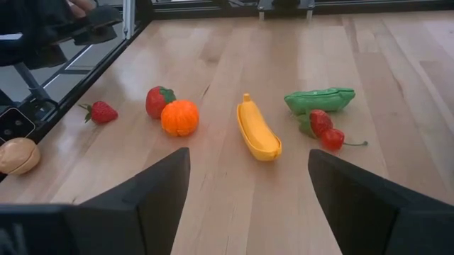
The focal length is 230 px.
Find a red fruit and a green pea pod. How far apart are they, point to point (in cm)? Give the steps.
Red fruit: pixel (159, 95), depth: about 33.0 cm
Green pea pod: pixel (330, 99), depth: about 30.5 cm
Gap in the image plane: about 23.3 cm
Depth gap = 33.0 - 30.5 = 2.5 cm
Total distance = sqrt(gap in the image plane^2 + depth gap^2) = sqrt(23.3^2 + 2.5^2) = 23.4 cm
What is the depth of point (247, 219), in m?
0.234
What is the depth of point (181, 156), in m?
0.093
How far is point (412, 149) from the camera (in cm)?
26.7
